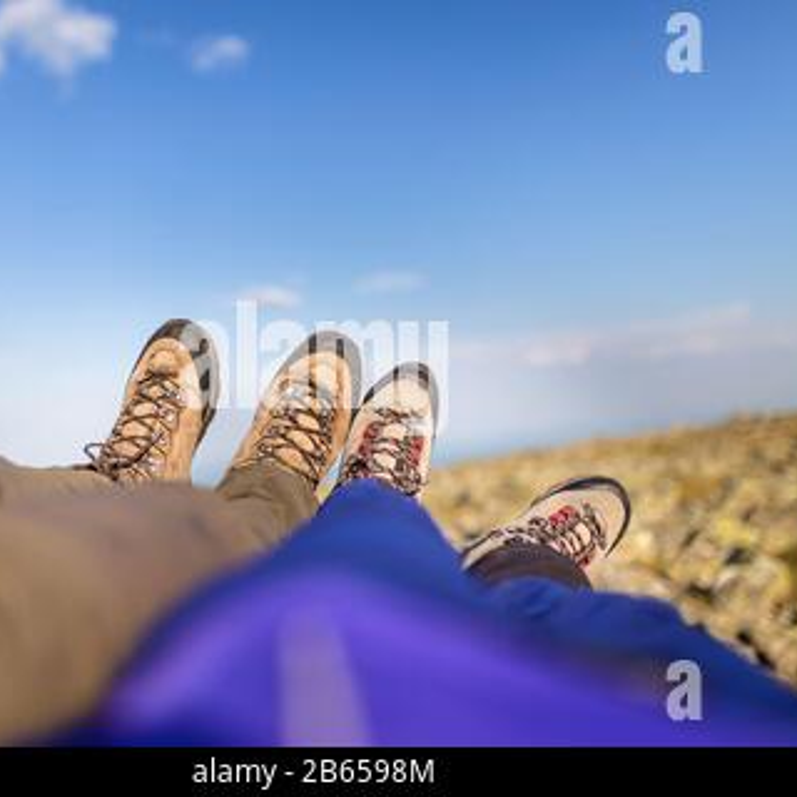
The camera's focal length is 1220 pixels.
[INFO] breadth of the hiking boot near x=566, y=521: 9.3 centimetres
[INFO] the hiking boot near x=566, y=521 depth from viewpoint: 131.5 centimetres
